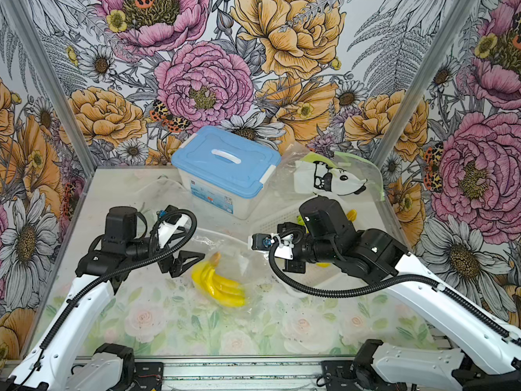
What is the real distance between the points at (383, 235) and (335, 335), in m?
0.469
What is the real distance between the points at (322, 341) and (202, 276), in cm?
37.6
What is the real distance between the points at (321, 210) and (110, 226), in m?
0.400
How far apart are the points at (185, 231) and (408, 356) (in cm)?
53.8
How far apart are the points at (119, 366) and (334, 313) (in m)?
0.591
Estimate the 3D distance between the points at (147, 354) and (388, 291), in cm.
63.0
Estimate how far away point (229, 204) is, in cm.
102.4
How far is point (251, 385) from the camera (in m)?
0.754
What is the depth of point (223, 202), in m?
1.047
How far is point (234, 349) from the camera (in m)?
0.803
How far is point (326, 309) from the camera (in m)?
0.871
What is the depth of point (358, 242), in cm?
50.4
